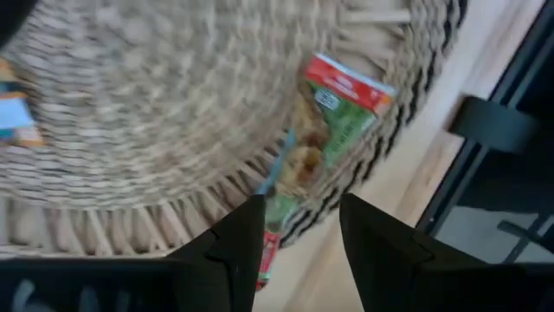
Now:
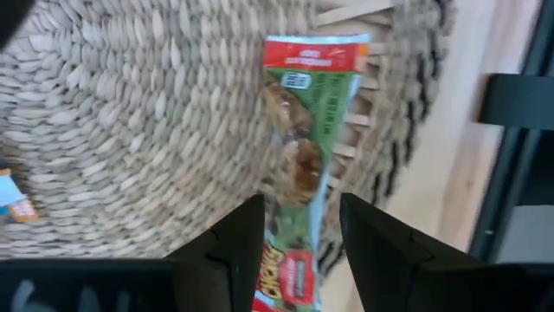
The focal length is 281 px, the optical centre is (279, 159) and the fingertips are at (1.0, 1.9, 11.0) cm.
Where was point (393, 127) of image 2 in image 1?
[383, 125]
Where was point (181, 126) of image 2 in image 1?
[203, 85]
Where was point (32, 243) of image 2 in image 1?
[31, 168]
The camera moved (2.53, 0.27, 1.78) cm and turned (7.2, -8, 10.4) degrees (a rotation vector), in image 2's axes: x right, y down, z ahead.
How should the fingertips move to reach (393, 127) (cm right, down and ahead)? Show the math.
Match in image 1: (383, 125)
Lens distortion: small
Corrected for the turn = (383, 125) rotated by (-7.2, 8, -10.4) degrees = (423, 137)
Parallax in x = 423 - 393 = 30 px
Pixels from centre = 423 - 279 = 144 px
Depth = (focal length · move right - pixels from centre · move ahead) / parallax = (281 · 2.53 - 144 · 1.78) / 30 = (710.93 - 256.32) / 30 = 454.61 / 30 = 15.2 cm
Right of the camera = (x - centre x) · depth / focal length = (393 - 279) · 15.2 / 281 = 6.2 cm
Down from the camera = (y - centre y) · depth / focal length = (127 - 159) · 15.2 / 281 = -1.7 cm
Offset = (right, down, depth) - fingertips = (6.2, -1.7, 15.2) - (1.0, 1.9, 11.0) = (5.2, -3.6, 4.2) cm
Between the fingers? no
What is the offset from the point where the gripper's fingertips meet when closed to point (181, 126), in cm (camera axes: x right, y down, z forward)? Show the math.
Match in image 1: (203, 85)
Lens distortion: small
Corrected for the turn = (203, 85) rotated by (-7.2, 8, -10.4) degrees = (237, 134)
Parallax in x = 237 - 181 = 56 px
Pixels from centre = 237 - 279 = -42 px
Depth = (focal length · move right - pixels from centre · move ahead) / parallax = (281 · 2.53 - (-42) · 1.78) / 56 = (710.93 - (-74.76)) / 56 = 785.69 / 56 = 14.0 cm
Right of the camera = (x - centre x) · depth / focal length = (181 - 279) · 14.0 / 281 = -4.9 cm
Down from the camera = (y - centre y) · depth / focal length = (126 - 159) · 14.0 / 281 = -1.6 cm
Offset = (right, down, depth) - fingertips = (-4.9, -1.6, 14.0) - (1.0, 1.9, 11.0) = (-5.9, -3.5, 3.0) cm
Between the fingers? no
